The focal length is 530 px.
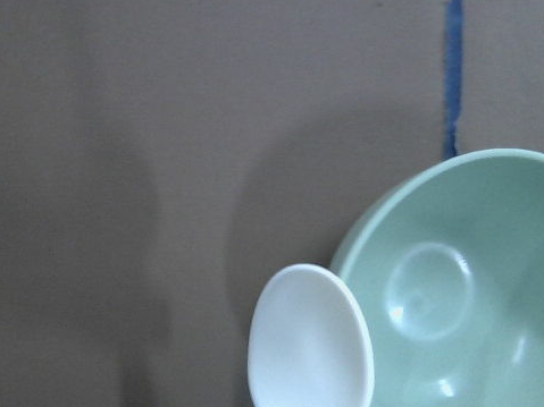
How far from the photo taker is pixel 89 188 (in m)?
0.214

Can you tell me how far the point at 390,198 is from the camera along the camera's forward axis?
0.183 meters

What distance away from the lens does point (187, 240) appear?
0.733 feet

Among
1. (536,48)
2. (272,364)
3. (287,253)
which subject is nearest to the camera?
(272,364)

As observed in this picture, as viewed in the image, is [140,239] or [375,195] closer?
[140,239]

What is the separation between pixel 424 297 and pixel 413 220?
0.037m

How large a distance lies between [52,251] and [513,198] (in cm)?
19.0

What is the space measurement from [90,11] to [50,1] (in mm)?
15

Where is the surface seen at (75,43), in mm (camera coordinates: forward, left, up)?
(211, 78, 63)

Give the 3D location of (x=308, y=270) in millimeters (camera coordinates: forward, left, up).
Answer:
(151, -10, -19)

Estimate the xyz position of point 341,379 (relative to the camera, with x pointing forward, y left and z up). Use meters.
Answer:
(0.144, -0.019, -0.049)

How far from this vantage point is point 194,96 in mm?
222

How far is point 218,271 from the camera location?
227 mm

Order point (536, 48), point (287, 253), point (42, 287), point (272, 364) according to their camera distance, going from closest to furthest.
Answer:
point (272, 364) < point (42, 287) < point (287, 253) < point (536, 48)

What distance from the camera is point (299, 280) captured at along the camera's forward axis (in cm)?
15.0

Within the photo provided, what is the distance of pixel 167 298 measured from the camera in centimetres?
22.2

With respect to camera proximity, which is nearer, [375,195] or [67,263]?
[67,263]

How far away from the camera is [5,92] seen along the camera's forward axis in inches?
8.09

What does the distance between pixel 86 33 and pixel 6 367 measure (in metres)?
0.138

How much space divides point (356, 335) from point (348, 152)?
0.111 metres

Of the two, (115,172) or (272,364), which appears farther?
(115,172)

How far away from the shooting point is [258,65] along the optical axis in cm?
22.8

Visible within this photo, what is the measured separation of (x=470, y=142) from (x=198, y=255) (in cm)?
13.9
